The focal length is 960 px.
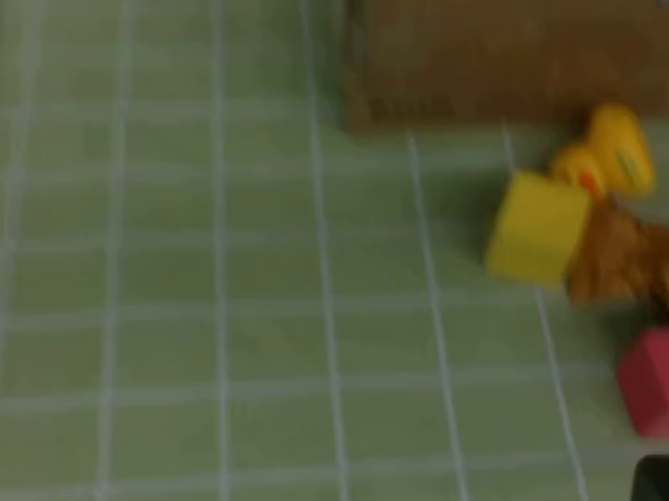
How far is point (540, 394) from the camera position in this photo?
425 mm

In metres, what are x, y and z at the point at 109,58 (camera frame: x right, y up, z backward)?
(-0.121, 0.104, -0.527)

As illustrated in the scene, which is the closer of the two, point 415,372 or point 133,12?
point 415,372

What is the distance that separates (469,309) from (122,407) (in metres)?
0.162

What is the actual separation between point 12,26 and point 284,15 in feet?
0.490

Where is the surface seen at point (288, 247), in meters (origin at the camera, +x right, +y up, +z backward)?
(-0.022, 0.002, -0.463)

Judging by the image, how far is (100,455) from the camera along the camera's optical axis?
40.0 centimetres

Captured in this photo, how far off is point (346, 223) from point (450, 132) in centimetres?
7.9

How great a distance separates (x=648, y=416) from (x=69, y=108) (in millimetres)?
321

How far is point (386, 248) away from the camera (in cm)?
46.5

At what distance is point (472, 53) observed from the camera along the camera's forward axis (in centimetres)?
44.6

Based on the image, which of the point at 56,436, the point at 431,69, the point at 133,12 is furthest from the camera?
the point at 133,12

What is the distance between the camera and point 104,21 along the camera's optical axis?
543 mm

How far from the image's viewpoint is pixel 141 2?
21.77 inches

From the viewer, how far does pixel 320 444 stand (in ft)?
1.337

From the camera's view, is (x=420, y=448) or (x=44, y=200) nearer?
(x=420, y=448)

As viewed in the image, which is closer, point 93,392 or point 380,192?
point 93,392

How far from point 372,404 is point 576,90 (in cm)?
18.9

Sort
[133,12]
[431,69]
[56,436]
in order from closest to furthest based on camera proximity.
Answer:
[56,436]
[431,69]
[133,12]

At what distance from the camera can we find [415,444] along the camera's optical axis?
0.409 m

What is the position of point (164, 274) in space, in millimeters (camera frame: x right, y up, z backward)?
(-80, -11, -451)

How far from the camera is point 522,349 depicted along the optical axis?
0.437 metres

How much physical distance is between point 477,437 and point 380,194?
135mm
